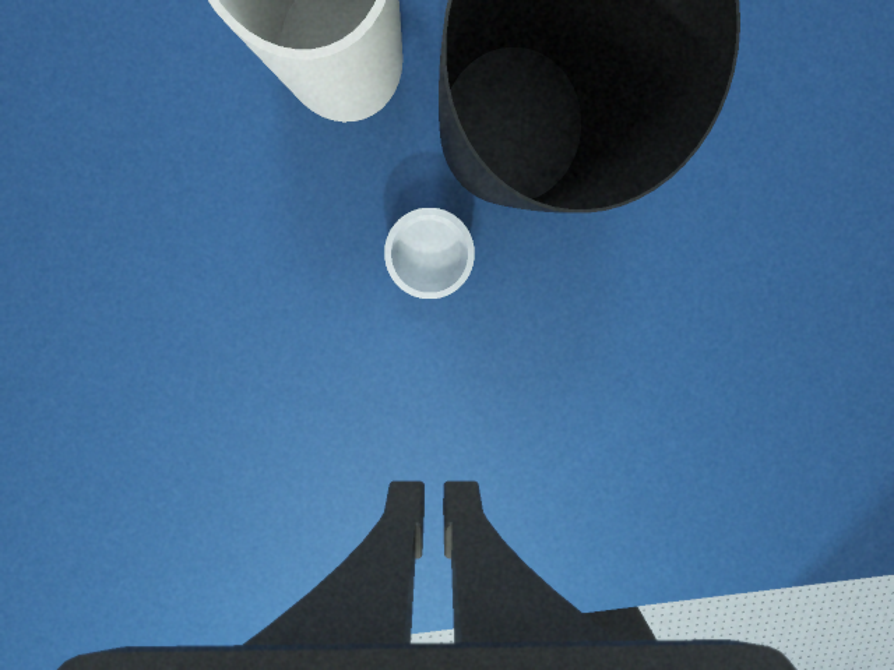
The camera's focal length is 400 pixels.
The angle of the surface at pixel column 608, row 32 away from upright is 4°.
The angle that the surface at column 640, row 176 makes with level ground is 88°.
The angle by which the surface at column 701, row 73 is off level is 88°.
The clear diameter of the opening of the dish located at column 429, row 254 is 5 centimeters.
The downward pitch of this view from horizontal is 73°.
